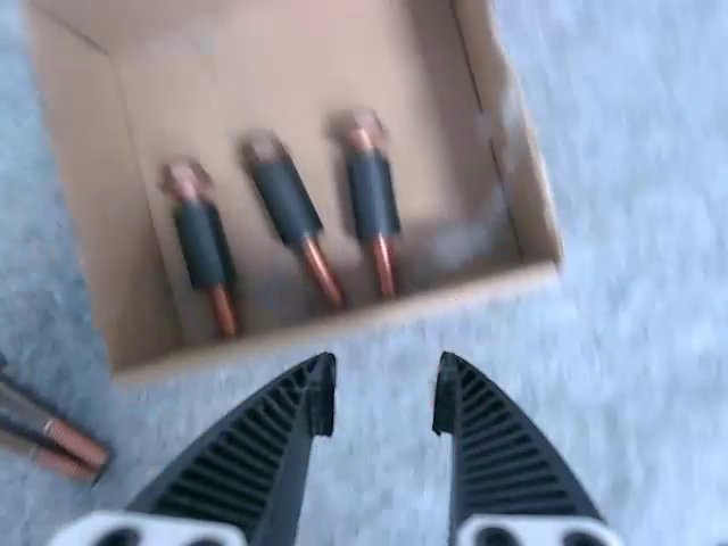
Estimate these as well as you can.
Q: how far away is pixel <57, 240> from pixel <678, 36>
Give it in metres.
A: 0.278 m
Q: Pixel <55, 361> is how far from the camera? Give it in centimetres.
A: 23.4 cm
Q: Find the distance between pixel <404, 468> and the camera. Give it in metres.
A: 0.212 m
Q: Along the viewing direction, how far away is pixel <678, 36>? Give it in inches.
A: 8.0 in
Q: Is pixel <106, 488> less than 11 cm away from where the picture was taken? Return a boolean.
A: false
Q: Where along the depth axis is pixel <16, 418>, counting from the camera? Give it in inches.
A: 9.3 in
